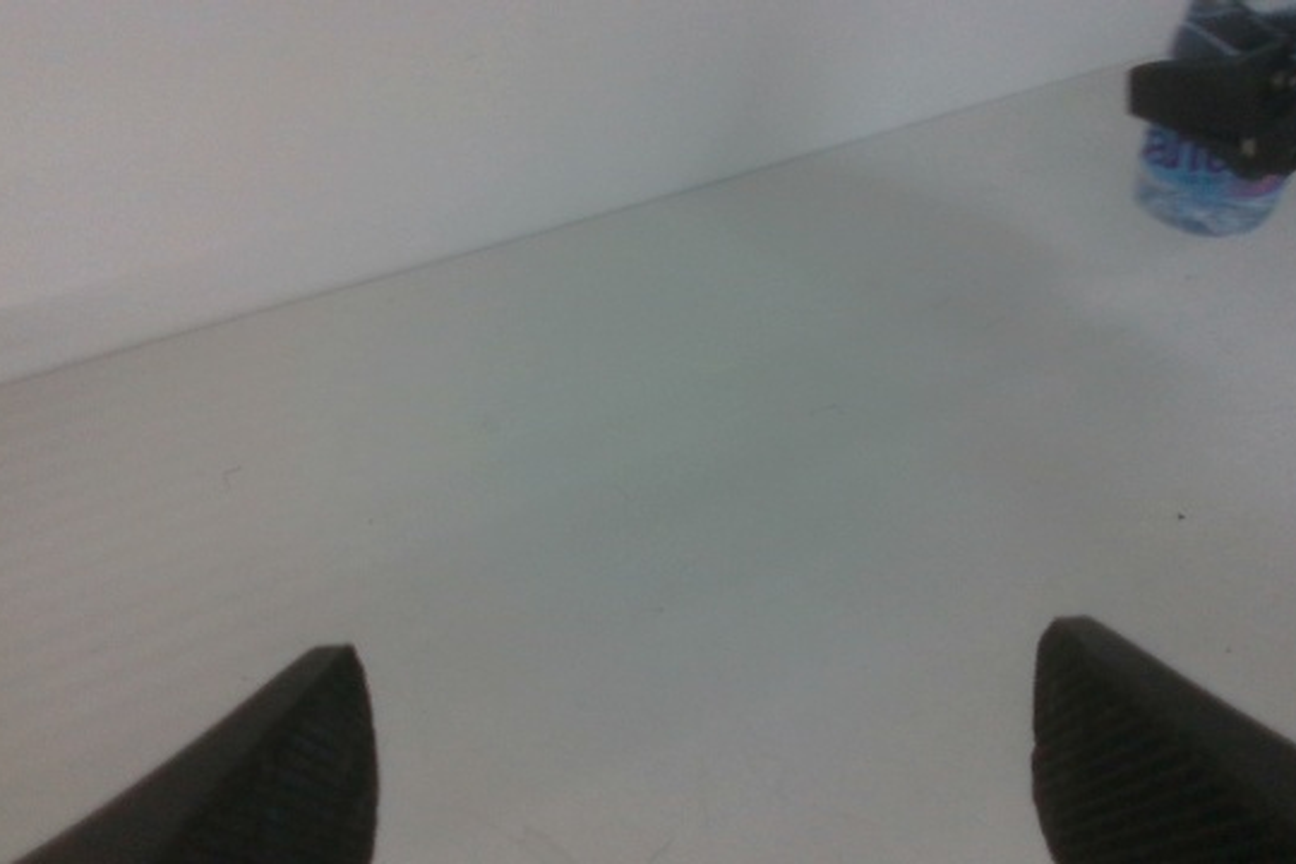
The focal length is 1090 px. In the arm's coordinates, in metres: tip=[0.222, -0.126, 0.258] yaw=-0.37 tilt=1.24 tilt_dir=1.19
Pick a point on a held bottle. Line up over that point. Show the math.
Held bottle: at (1210, 166)
Going straight down, the gripper lands: below the image
Offset right in the image ≈ 0.229 m
Offset up in the image ≈ 0.363 m
Image right, in the arm's axes = (cos(yaw), sin(yaw)) = (cos(-0.37), sin(-0.37)) = (0.932, -0.362)
Image up, in the arm's axes = (-sin(yaw), cos(yaw)) = (0.362, 0.932)
Move = offset right × image right + offset up × image up = 0.229 × (0.932, -0.362) + 0.363 × (0.362, 0.932) = (0.345, 0.255) m
Goal = tip + move = (0.222, -0.126) + (0.345, 0.255) = (0.567, 0.129) m
Length of the move = √(0.345² + 0.255²) = 0.429 m
Lined up to begin with (within 0.02 m)? 0.429 ≥ 0.02, so no
